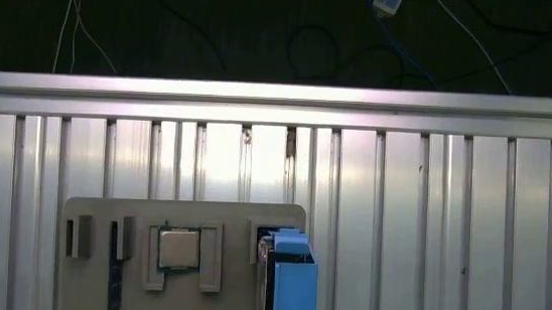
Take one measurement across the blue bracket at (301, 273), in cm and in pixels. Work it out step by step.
Physical size ≈ 2.1 cm
Edges: (274, 274), (318, 273)
Apparent size = √((318 - 274)² + (274 - 273)²) = 44 px
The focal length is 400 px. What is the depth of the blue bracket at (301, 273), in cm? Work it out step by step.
Depth = focal length × physical size / apparent size = 400 × 2.1 / 44 = 19.1 cm
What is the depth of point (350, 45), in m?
1.20
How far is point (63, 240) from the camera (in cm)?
32.1
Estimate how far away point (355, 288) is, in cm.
35.4
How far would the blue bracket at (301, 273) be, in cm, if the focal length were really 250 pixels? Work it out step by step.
Depth = focal length × physical size / apparent size = 250 × 2.1 / 44 = 11.9 cm
